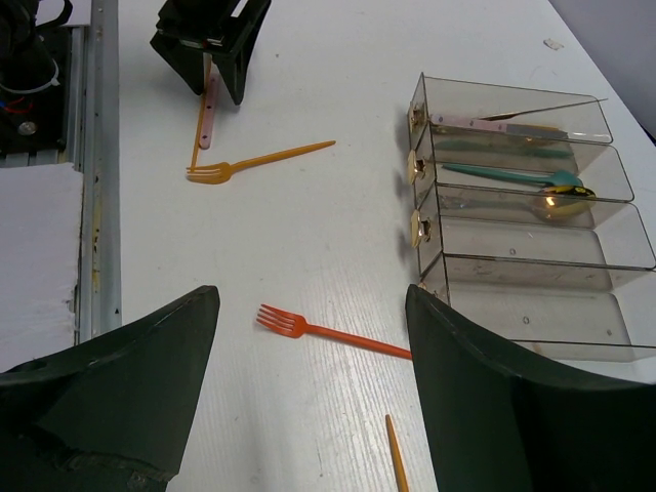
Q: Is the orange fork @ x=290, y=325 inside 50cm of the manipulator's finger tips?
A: Yes
